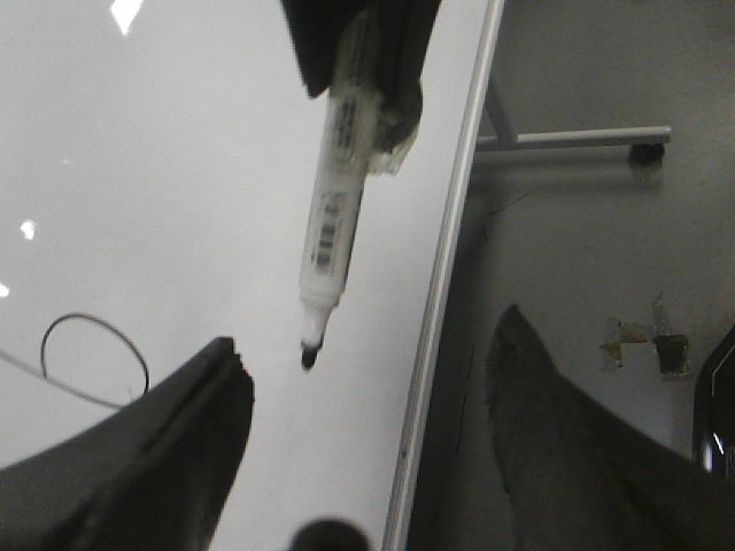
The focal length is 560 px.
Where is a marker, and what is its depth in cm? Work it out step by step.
Position in the image: (353, 103)
Endpoints: (315, 185), (362, 193)
Apparent span = √((362 − 315)² + (193 − 185)²) = 48 px
True span ≈ 1.4 cm
Distance = focal length × true span ÷ apparent span = 560 × 1.4 ÷ 48 = 16.3 cm
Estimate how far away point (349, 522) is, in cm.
36.3
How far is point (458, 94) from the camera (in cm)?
47.7
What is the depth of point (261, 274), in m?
0.36
